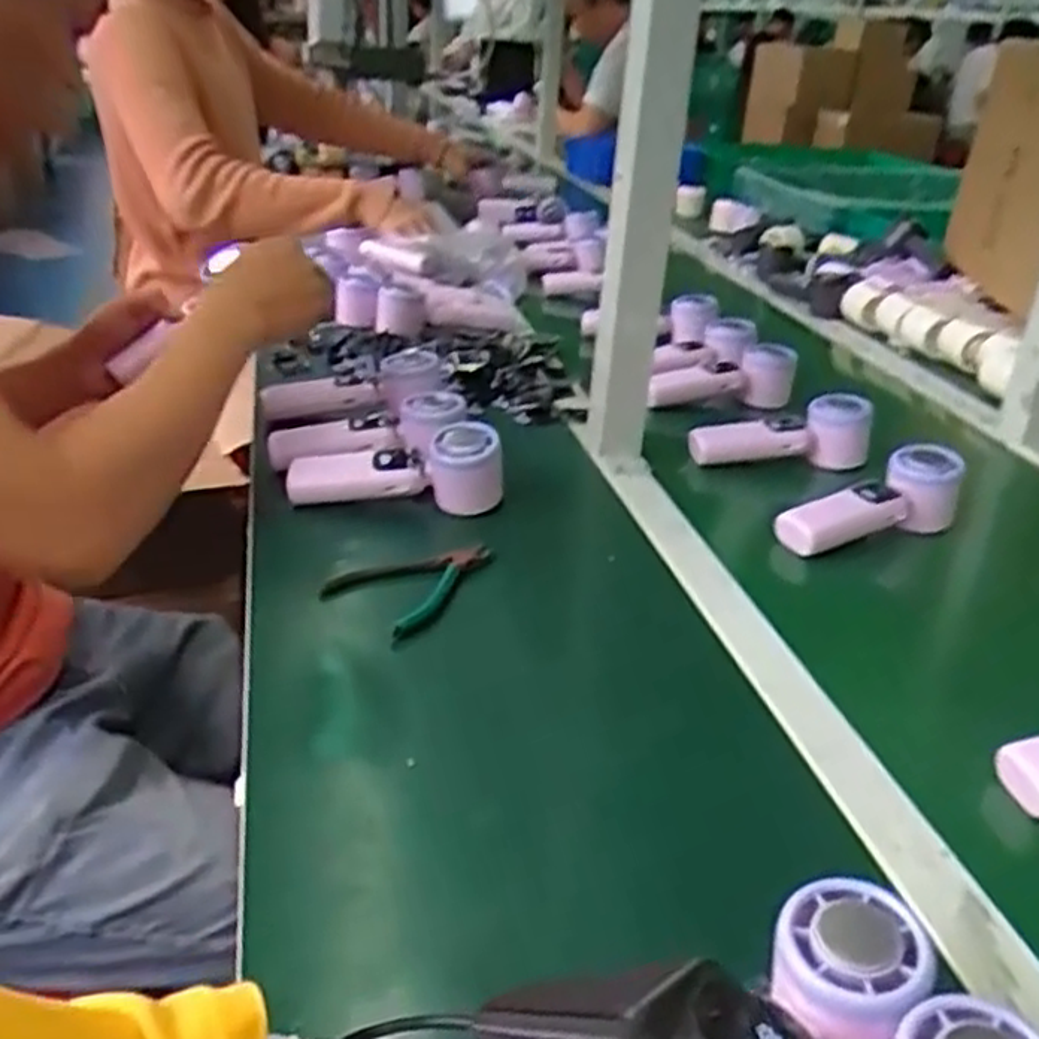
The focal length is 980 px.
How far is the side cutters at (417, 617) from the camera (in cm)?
69.2
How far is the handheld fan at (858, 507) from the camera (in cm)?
79.9
